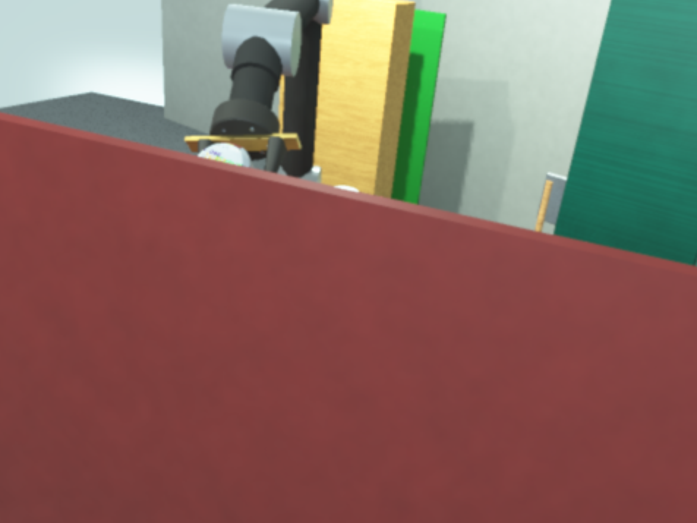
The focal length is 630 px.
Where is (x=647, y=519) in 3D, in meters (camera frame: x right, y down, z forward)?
(0.253, 0.217, 0.524)

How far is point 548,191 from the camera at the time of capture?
2.50m

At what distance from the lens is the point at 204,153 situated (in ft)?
2.25

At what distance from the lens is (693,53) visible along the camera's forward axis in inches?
29.58

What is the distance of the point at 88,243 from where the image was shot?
641 millimetres

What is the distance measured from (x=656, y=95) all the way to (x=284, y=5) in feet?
1.68

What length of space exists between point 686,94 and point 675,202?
138 millimetres

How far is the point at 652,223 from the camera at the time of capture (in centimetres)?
83.7

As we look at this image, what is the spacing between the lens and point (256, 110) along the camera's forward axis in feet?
2.41

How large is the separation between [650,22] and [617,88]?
0.09 m

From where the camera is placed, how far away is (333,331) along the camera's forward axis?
1.876 feet

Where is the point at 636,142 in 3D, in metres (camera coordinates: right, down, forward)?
(0.380, -0.157, 0.820)

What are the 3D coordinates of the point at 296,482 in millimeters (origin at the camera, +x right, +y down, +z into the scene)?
(-53, 228, 659)

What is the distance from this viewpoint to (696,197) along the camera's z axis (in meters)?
0.80

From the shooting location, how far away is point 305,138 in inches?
45.90
